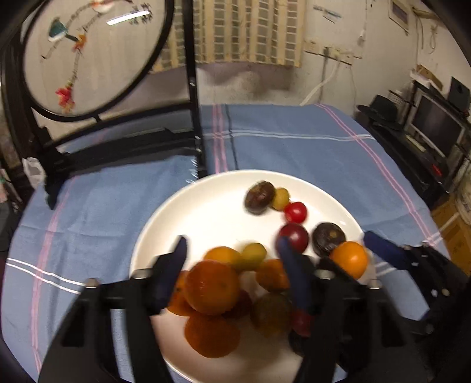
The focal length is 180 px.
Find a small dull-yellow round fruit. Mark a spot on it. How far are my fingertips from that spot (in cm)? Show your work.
Where the fingertips would meet: pixel (232, 241), depth: about 13.1 cm
Small dull-yellow round fruit: pixel (280, 201), depth: about 21.5 cm
Forward = object depth - fingertip depth = 21.5 - 13.1 = 8.4 cm
Right of the fingertips: about 5.8 cm
Down from the fingertips: about -2.6 cm
Distance = sqrt(forward^2 + right^2 + down^2) = sqrt(8.4^2 + 5.8^2 + (-2.6)^2) = 10.5 cm
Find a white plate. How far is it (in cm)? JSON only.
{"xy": [208, 211], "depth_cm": 22.1}
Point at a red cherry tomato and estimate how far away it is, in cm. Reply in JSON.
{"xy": [295, 210], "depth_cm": 20.0}
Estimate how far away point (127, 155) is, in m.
0.279
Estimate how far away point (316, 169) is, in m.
0.296
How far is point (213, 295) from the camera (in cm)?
10.7
